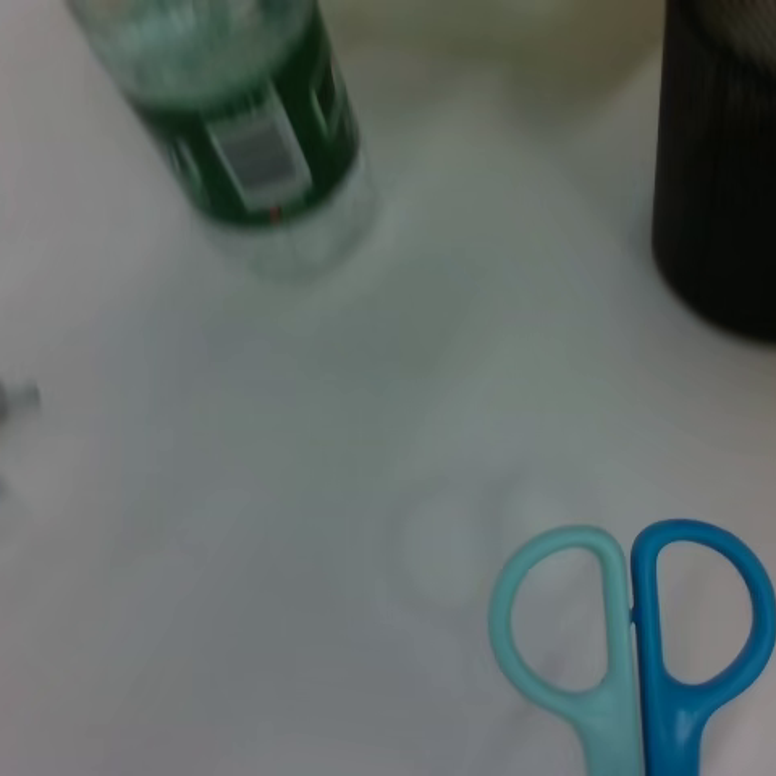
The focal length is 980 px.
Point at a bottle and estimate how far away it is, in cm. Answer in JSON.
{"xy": [231, 81], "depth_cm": 24.9}
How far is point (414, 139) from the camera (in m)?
0.34
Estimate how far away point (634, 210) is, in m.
0.31
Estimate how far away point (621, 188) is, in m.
0.32
